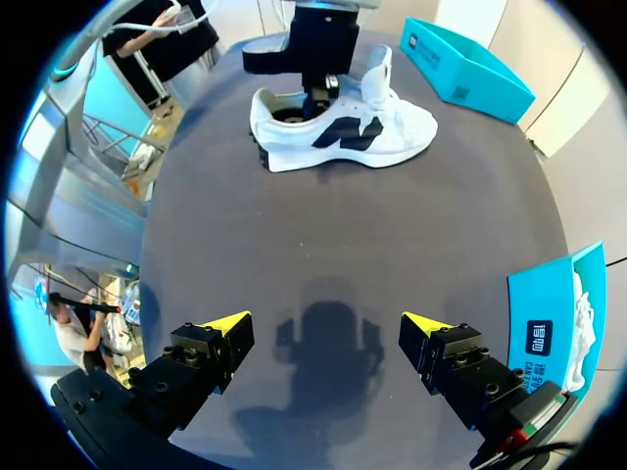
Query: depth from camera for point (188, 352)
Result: 0.061 metres.
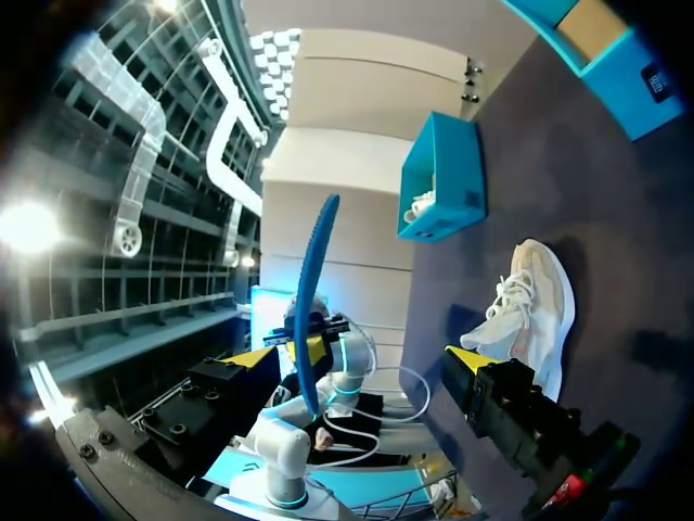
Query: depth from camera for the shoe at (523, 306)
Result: 0.239 metres.
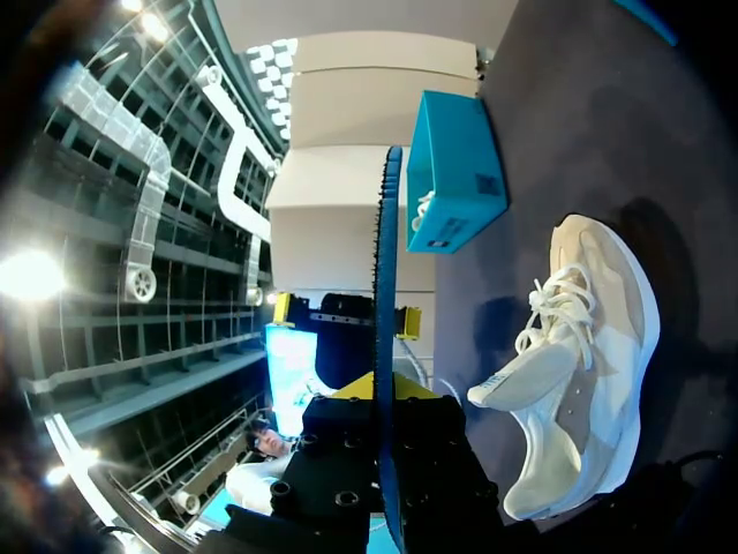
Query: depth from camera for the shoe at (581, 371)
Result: 0.115 metres.
